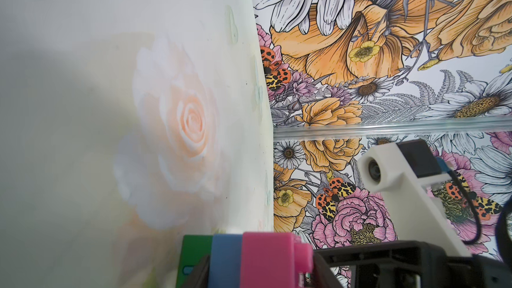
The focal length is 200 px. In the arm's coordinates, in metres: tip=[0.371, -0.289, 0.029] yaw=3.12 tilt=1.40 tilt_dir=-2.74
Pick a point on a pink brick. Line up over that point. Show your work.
Pink brick: at (270, 283)
Where the gripper would land: (194, 259)
Gap right in the picture ≈ -0.022 m (as if seen from straight overhead; perspective puts the point's pixel right of the landing spot)
Gap up in the picture ≈ 0.008 m (as if seen from straight overhead; perspective puts the point's pixel below the landing spot)
Picture right, in the arm's axes = (cos(yaw), sin(yaw)) = (cos(3.12), sin(3.12)) = (-1.000, 0.022)
Picture up, in the arm's axes = (-sin(yaw), cos(yaw)) = (-0.022, -1.000)
Move = gap right × picture right + gap up × picture up = -0.022 × (-1.000, 0.022) + 0.008 × (-0.022, -1.000) = (0.022, -0.008) m
Goal = tip + move = (0.371, -0.289) + (0.022, -0.008) = (0.393, -0.297) m
Distance to move = √(0.022² + (-0.008)²) = 0.023 m
Lined up before moving (within 0.02 m)? 0.023 ≥ 0.02, so no
